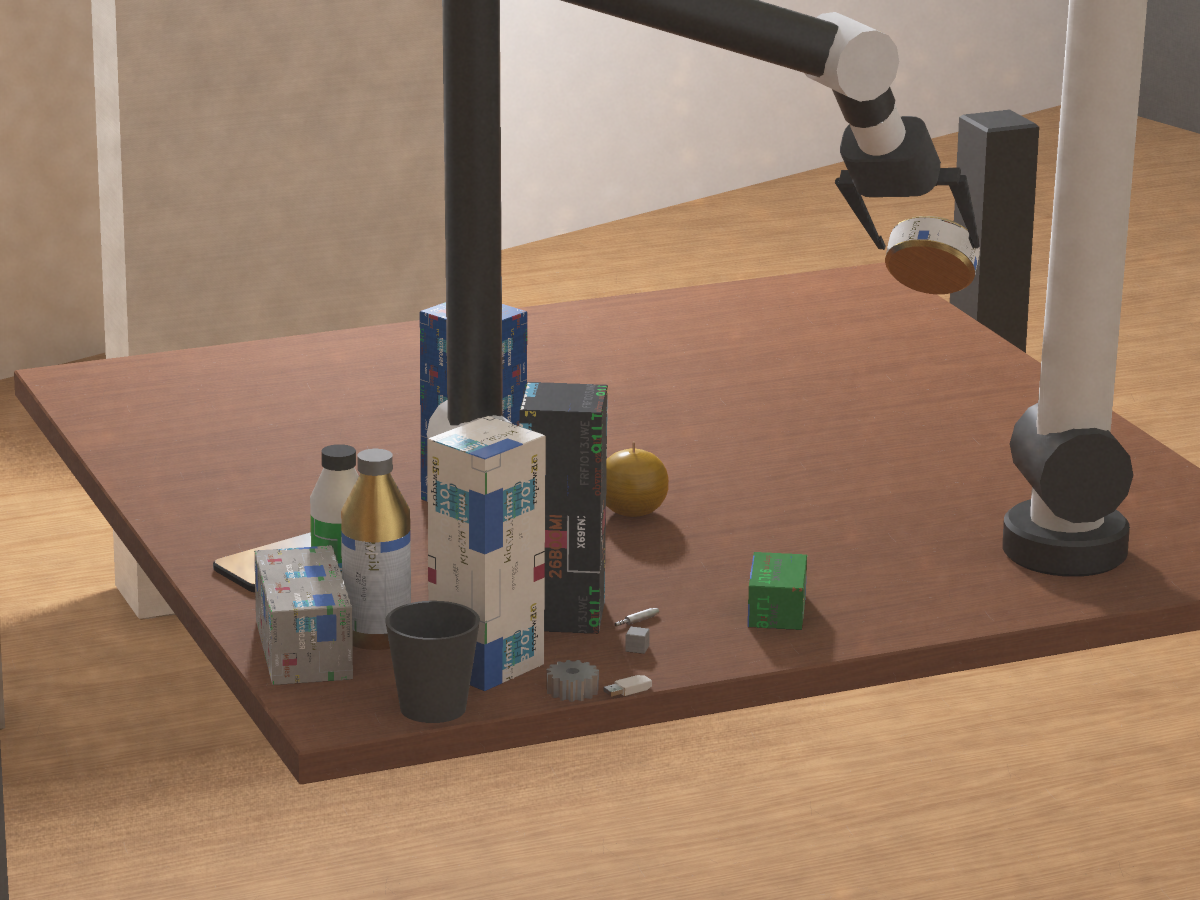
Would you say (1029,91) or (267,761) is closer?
(267,761)

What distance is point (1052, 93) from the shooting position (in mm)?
7072

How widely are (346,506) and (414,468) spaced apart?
1.378 ft

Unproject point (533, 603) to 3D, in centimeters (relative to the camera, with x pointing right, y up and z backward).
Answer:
(-5.6, -13.0, -300.8)

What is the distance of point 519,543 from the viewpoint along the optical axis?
9.755 feet

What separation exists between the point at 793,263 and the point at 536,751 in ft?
6.383

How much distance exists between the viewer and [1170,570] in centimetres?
324.6

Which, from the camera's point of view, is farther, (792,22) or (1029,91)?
(1029,91)

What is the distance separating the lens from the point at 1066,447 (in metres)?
3.187

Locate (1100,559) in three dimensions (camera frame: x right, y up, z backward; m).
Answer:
(0.454, -0.099, -3.227)

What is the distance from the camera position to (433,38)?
15.097ft

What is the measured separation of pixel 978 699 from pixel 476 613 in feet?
5.614

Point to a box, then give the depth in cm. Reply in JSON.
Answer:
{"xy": [777, 591], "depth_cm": 310.2}

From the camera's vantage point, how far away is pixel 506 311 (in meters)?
3.313

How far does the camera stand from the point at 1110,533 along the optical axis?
3235 millimetres

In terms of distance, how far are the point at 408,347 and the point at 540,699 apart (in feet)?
2.862

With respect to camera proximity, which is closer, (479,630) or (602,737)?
(479,630)

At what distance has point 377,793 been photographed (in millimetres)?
4274
